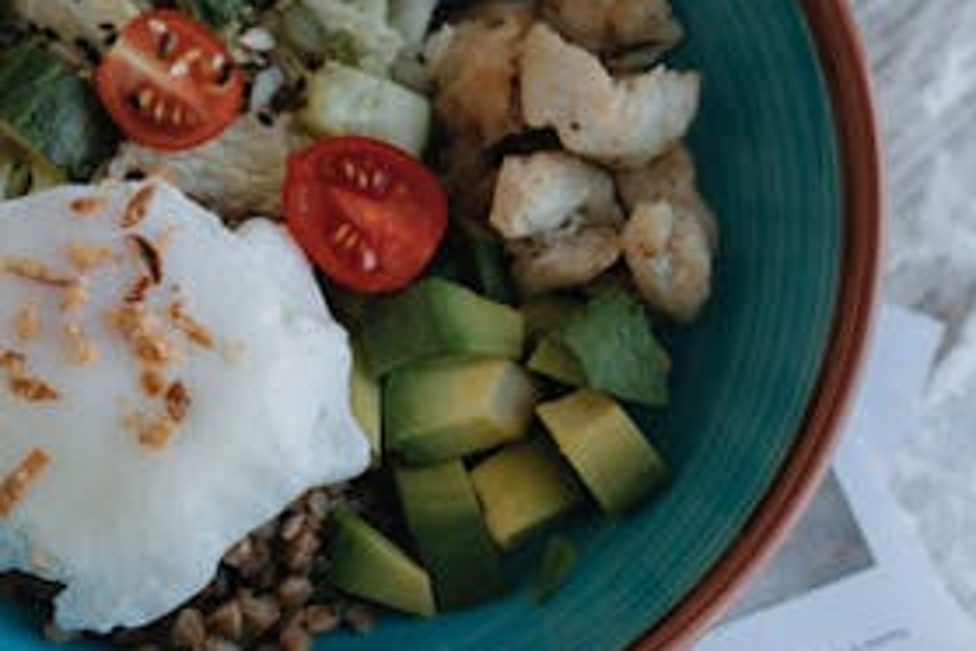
### Give me the range from the camera to the cooked chicken piece seen at (603, 103). Report lengths in mm.
About 598 mm from the camera.

### Camera-to-point (180, 516) range in mm?
Its depth is about 572 mm.

### Give me the depth of the poached egg seen at (124, 386). Report lengths in mm.
Somewhere near 578 mm.

